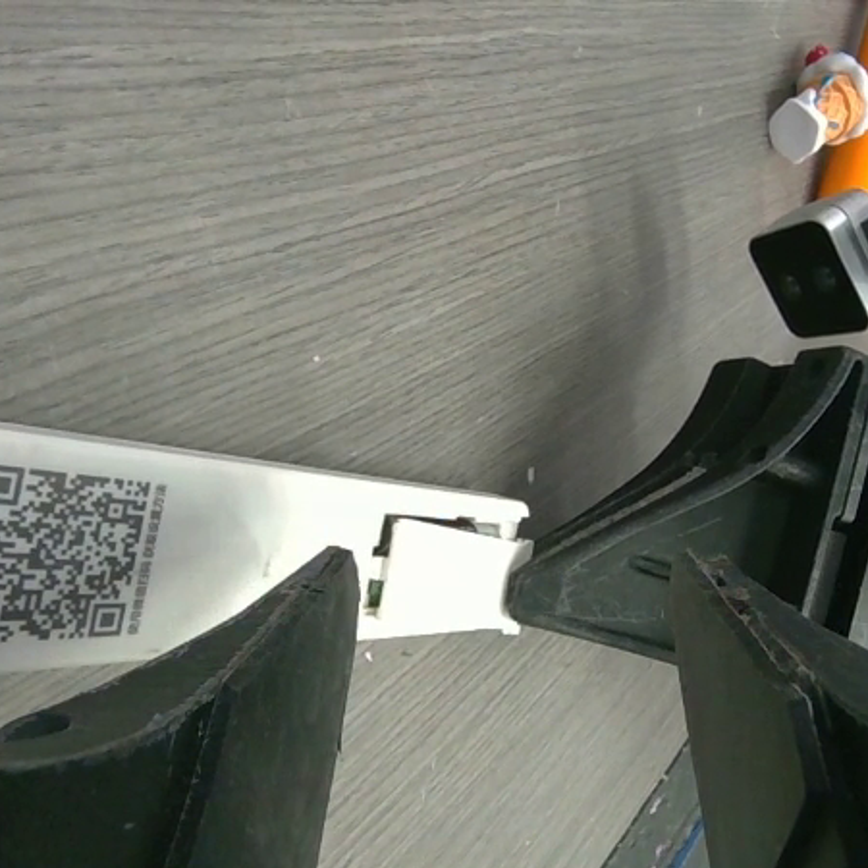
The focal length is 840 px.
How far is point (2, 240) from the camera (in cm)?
13.1
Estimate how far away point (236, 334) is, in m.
0.169
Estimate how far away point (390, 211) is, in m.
0.200
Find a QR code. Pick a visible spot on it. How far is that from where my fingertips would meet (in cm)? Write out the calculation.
Where the fingertips would meet: at (525, 568), depth ≈ 14.9 cm
QR code: at (64, 525), depth ≈ 12.6 cm
Ahead = object depth - fingertip depth = 12.6 - 14.9 = -2.3 cm
Right of the fingertips ≈ -7.0 cm
Down from the fingertips ≈ -0.9 cm
Straight-line distance = √(ahead² + right² + down²) = √((-2.3)² + (-7.0)² + (-0.9)²) = 7.4 cm
